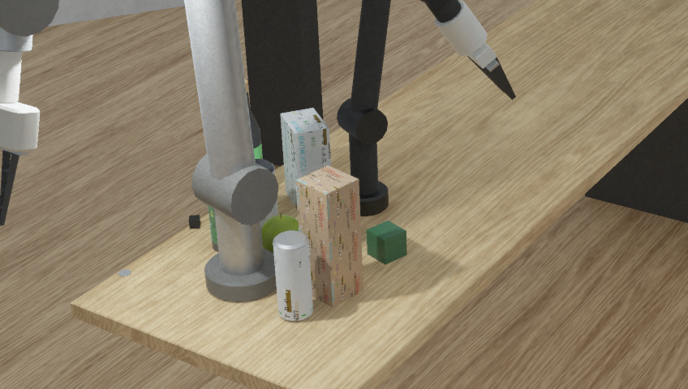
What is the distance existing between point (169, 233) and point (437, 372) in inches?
39.67

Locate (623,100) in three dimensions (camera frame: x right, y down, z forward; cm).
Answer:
(56.7, -19.2, 264.3)

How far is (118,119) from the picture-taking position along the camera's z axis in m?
4.409

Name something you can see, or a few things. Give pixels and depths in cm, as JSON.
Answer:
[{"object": "cube", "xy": [386, 242], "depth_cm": 209.8}, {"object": "can", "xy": [293, 275], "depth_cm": 193.5}]

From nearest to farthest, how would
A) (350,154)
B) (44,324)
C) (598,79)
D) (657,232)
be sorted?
(350,154)
(598,79)
(44,324)
(657,232)

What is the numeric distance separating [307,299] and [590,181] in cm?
66.6

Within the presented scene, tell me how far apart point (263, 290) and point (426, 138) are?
0.622 meters

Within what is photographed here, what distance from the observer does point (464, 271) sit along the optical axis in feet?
6.847

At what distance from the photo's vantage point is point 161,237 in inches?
144.92

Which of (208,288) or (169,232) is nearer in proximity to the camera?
(208,288)

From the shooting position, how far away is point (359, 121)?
2170mm

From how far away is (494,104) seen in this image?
2649mm

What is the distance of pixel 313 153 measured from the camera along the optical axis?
2.228 metres

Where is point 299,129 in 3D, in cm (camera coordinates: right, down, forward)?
(-7.5, -11.1, 221.5)

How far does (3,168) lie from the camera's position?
1694 millimetres

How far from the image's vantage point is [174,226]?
3.736 meters

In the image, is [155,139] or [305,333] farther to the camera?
[155,139]

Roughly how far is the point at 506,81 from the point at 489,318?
3.534 feet
